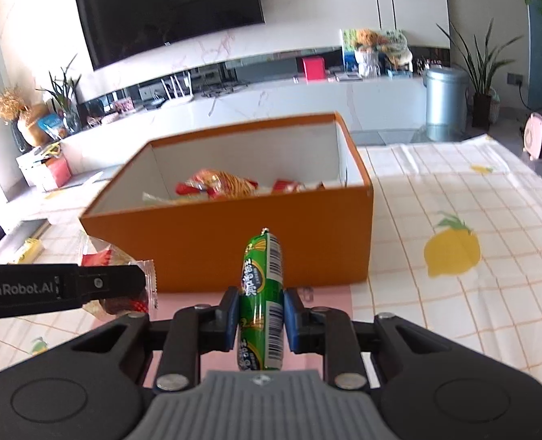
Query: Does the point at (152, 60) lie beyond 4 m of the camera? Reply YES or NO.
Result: NO
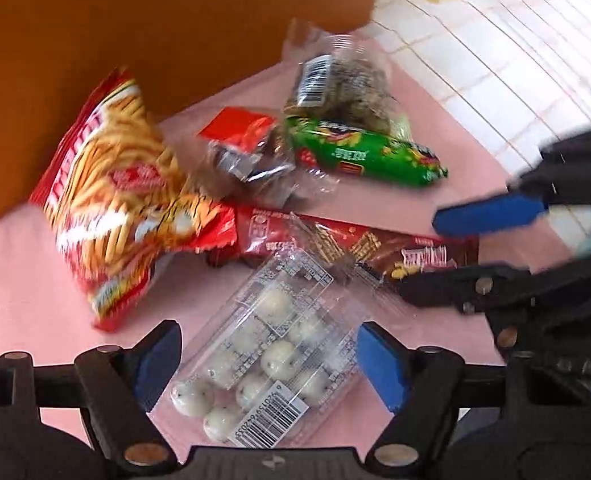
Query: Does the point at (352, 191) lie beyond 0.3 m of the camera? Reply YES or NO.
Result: NO
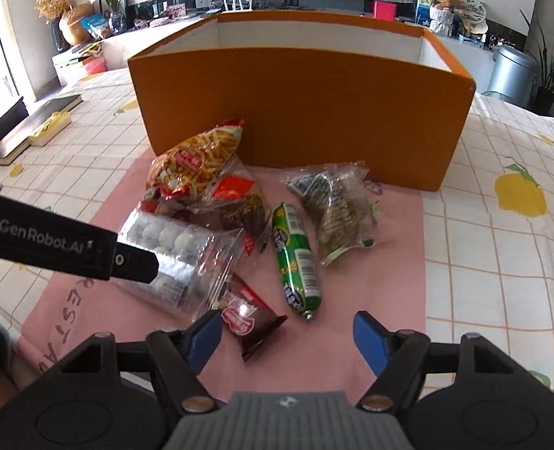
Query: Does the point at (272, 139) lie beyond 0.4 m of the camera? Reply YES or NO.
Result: NO
